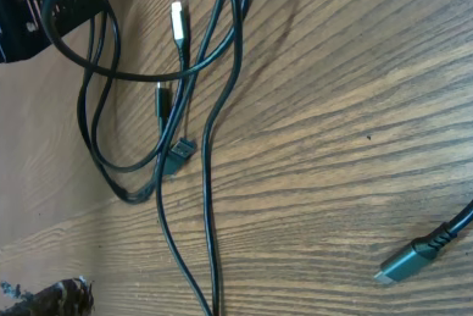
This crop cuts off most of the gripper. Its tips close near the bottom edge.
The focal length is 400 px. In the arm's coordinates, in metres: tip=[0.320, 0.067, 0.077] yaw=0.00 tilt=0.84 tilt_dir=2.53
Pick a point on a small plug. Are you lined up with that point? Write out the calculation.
Small plug: pixel (417, 255)
Where the gripper would land if it went straight down: (435, 248)
Offset right in the picture ≈ -0.008 m
Offset up in the picture ≈ -0.004 m
Picture right, in the arm's axes = (cos(yaw), sin(yaw)) = (cos(0.00), sin(0.00)) = (1.000, 0.000)
Picture up, in the arm's axes = (-sin(yaw), cos(yaw)) = (0.000, 1.000)
Move = offset right · picture right + offset up · picture up = -0.008 · (1.000, 0.000) + (-0.004) · (0.000, 1.000) = (-0.008, -0.004) m
New position = tip + move = (0.320, 0.067) + (-0.008, -0.004) = (0.312, 0.063) m
Distance to move = √((-0.008)² + (-0.004)²) = 0.009 m
Lined up (within 0.02 m)? 0.009 < 0.02, so yes
